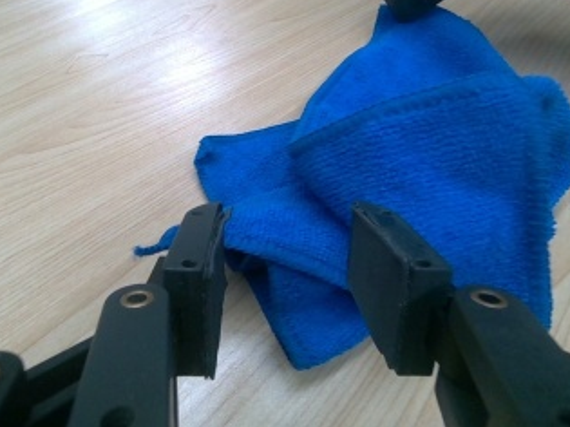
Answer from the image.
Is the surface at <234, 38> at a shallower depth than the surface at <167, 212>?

No.

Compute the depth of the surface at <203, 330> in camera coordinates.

0.074 m.

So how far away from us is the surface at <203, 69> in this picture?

0.256 m.

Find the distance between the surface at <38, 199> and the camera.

0.185 m.

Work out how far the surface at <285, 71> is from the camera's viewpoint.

0.260 m.

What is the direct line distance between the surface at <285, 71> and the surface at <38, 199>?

0.169 m.

